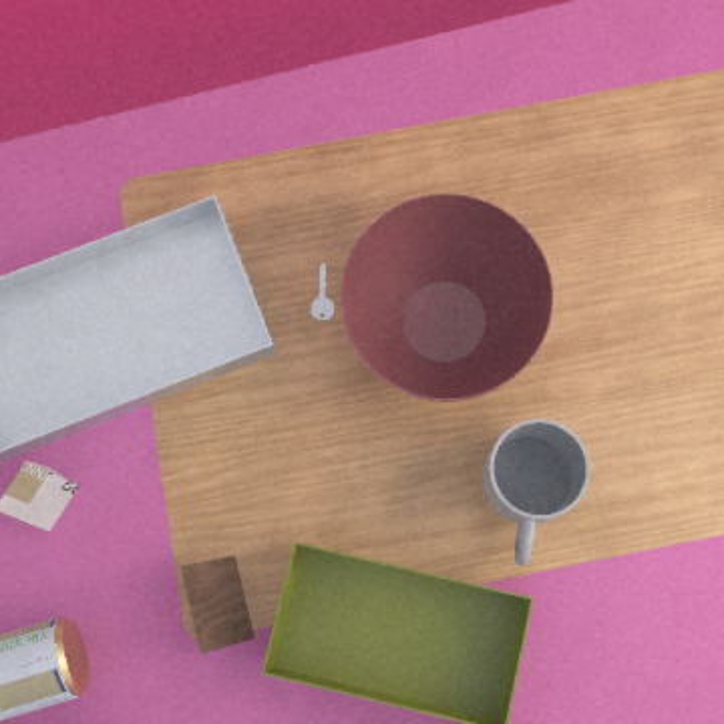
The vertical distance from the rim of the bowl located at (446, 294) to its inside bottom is 92 mm.
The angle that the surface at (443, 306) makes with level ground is 0 deg.
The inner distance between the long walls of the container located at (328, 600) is 103 mm.
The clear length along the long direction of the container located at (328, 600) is 196 mm.
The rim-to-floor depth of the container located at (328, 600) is 53 mm.
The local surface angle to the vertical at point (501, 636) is 90 deg.
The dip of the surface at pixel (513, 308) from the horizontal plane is 51 deg.
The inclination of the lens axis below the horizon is 78 deg.
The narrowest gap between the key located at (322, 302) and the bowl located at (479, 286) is 44 mm.
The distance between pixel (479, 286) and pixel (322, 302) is 142 mm.
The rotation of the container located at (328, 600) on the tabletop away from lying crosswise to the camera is 14 deg.
